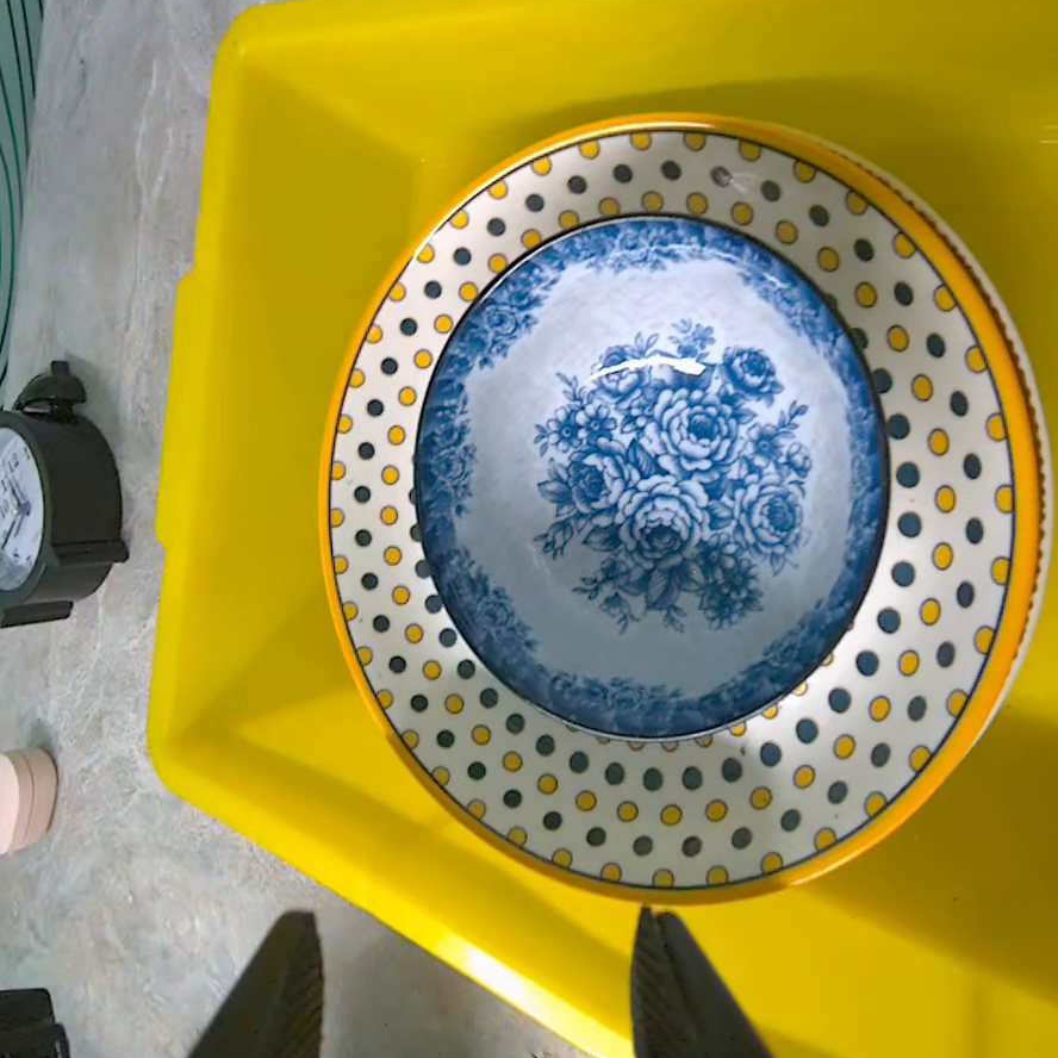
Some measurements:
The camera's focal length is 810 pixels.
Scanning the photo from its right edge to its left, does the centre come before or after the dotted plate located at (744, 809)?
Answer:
after
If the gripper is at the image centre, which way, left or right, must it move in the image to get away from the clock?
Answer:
right
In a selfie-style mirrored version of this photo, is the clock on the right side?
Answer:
yes
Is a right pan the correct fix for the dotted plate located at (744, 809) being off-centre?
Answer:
yes
